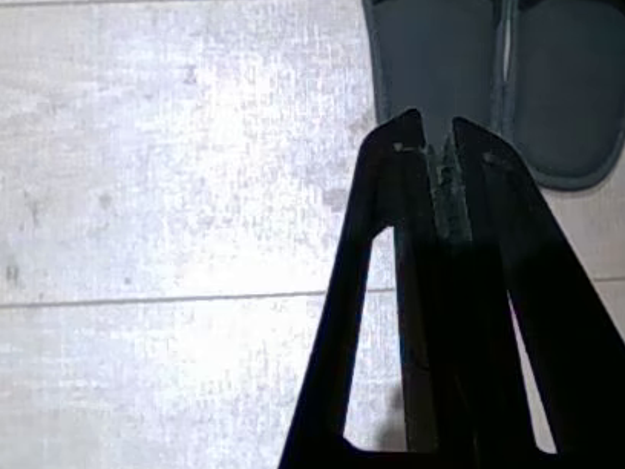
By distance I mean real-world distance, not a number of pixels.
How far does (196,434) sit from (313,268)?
0.123m

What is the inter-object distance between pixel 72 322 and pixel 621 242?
34.9 centimetres

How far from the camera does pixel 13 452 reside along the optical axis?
24.26 inches

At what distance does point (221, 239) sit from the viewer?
2.072 feet

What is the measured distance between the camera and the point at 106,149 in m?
0.640

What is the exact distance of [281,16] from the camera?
65.0cm

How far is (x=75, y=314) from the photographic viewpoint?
0.627 meters

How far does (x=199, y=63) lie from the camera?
2.122ft

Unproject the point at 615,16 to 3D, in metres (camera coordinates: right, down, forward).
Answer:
(0.197, -0.142, 0.628)

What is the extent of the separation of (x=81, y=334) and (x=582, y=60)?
0.361 m

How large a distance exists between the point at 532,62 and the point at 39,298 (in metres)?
0.346

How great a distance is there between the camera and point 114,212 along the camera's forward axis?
25.00 inches

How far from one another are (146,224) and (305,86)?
135 millimetres

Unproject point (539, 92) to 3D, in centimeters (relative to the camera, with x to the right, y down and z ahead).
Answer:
(14.7, -9.2, 62.7)

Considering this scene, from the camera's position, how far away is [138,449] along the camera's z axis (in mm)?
615

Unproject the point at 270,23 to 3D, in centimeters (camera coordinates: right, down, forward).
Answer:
(-2.7, -13.9, 64.9)

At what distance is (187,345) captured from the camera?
62.4cm
